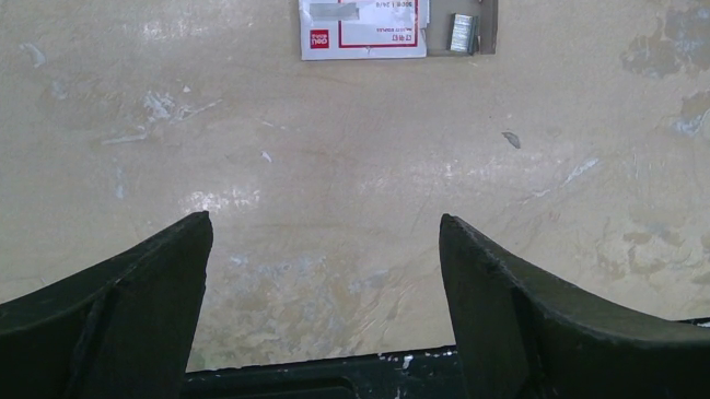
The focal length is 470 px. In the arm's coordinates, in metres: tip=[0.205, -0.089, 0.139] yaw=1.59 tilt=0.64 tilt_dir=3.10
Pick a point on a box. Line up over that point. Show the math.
Box: at (383, 21)
Where the gripper would land: (323, 141)
Gap right in the image ≈ 0.031 m
Gap up in the image ≈ 0.067 m
Image right, in the arm's axes = (cos(yaw), sin(yaw)) = (cos(1.59), sin(1.59)) = (-0.019, 1.000)
Image up, in the arm's axes = (-sin(yaw), cos(yaw)) = (-1.000, -0.019)
Move = gap right × image right + gap up × image up = 0.031 × (-0.019, 1.000) + 0.067 × (-1.000, -0.019) = (-0.068, 0.030) m
New position = tip + move = (0.205, -0.089) + (-0.068, 0.030) = (0.137, -0.059) m
Distance to move = √((-0.068)² + 0.030²) = 0.074 m
Lined up before the move (within 0.02 m)? 0.074 ≥ 0.02, so no
